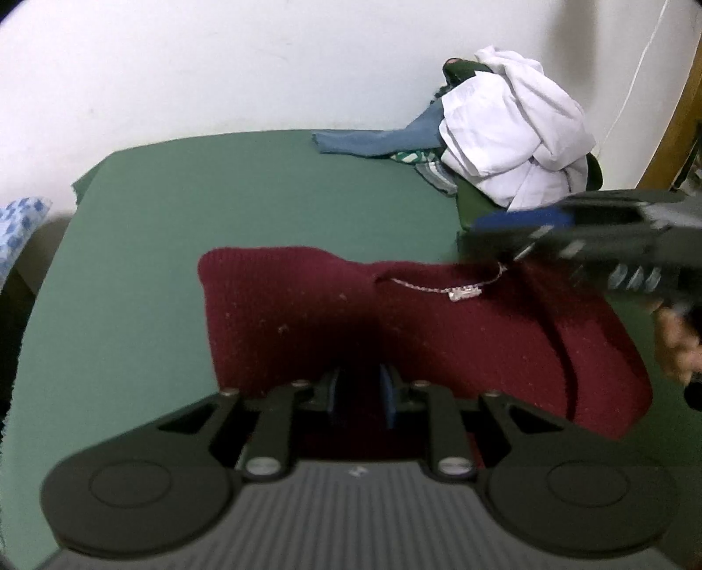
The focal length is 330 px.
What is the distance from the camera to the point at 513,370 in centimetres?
18.2

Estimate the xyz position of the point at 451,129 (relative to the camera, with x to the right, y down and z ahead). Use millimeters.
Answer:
(119, -218, 388)

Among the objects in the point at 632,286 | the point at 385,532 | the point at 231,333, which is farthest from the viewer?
the point at 231,333

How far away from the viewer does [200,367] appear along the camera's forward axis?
199 millimetres

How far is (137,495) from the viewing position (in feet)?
0.14

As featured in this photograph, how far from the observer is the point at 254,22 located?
0.33 meters

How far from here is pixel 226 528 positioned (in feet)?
0.13

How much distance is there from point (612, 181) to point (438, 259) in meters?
1.12

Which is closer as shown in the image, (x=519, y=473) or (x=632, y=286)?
(x=519, y=473)

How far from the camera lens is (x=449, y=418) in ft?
0.26

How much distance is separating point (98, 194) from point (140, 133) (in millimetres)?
145

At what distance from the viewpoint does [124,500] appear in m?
0.04

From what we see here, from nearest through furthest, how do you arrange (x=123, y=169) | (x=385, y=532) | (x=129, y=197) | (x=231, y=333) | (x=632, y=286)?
(x=385, y=532) < (x=632, y=286) < (x=231, y=333) < (x=129, y=197) < (x=123, y=169)

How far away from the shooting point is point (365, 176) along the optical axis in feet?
1.32

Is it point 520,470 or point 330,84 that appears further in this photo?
point 330,84

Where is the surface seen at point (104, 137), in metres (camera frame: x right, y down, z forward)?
(-0.406, -0.242, 0.347)

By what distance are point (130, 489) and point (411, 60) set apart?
601 mm

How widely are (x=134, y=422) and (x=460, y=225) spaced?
0.37m

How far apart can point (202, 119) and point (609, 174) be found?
1.23 m

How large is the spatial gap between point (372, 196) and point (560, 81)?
0.61 m

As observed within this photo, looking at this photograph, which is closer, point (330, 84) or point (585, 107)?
point (330, 84)

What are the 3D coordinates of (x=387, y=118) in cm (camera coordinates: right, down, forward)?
(4.4, -30.8, 52.2)

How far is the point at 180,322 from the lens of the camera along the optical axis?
0.715 feet
